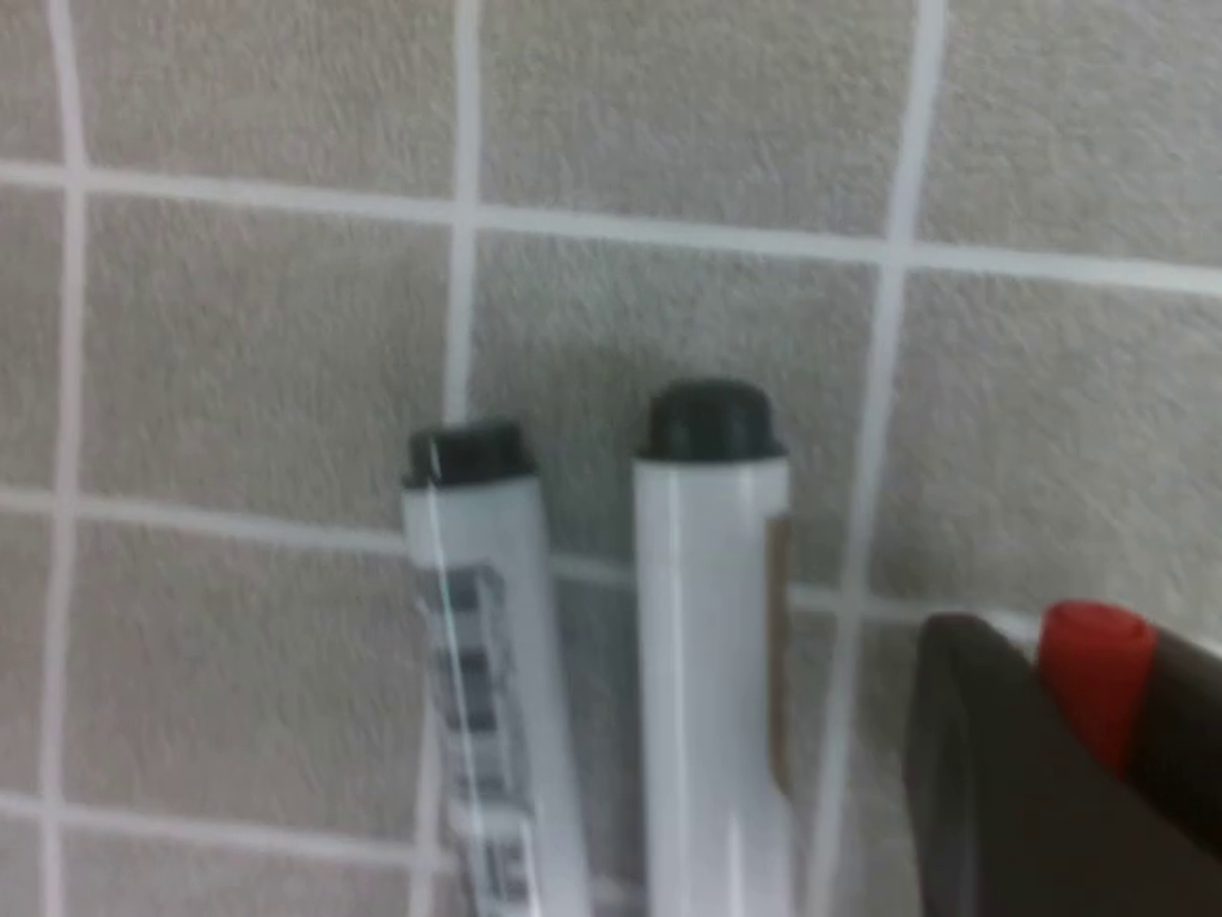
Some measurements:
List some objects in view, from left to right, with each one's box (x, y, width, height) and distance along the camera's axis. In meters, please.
1. white marker: [405, 422, 187, 495]; 0.127 m
2. white marker: [634, 380, 158, 537]; 0.122 m

